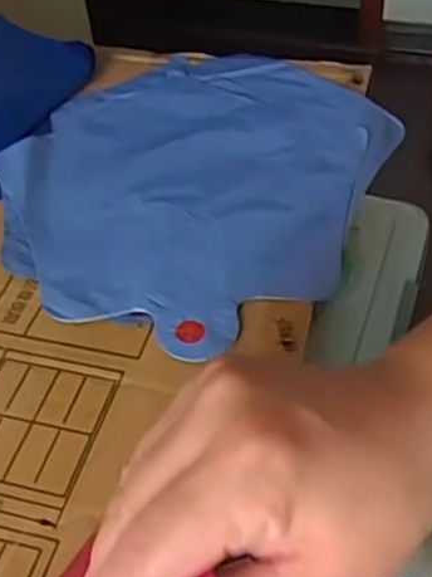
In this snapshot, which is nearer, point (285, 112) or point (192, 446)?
point (192, 446)

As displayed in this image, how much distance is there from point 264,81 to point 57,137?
160 millimetres

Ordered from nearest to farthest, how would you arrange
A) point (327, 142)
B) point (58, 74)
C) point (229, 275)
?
point (229, 275)
point (327, 142)
point (58, 74)

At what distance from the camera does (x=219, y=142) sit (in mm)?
505

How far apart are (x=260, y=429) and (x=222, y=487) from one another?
0.058 feet

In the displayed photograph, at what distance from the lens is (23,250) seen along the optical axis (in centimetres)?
43.5

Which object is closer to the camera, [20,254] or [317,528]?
[317,528]

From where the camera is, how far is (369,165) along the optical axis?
1.546ft

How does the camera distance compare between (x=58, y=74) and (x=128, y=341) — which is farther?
(x=58, y=74)

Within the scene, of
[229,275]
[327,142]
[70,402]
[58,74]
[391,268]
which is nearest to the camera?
[70,402]

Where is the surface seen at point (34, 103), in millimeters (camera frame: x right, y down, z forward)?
(-133, -135, 546)

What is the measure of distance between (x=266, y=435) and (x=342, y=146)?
336 mm

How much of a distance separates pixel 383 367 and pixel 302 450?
6.0cm

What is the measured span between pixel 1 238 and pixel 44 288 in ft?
0.172

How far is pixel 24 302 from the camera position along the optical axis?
0.411 meters

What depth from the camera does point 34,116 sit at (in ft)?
1.760

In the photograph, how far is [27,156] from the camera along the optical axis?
49.9 centimetres

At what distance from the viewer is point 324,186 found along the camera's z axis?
0.463 m

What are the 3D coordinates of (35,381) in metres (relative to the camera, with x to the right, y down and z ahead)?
(-0.089, 0.046, 0.372)

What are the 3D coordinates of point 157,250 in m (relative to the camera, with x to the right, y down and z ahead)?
(-0.033, -0.022, 0.428)

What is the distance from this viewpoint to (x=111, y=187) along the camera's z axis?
478 millimetres

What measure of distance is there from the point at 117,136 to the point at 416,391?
1.125 feet

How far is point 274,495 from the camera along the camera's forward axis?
191 millimetres
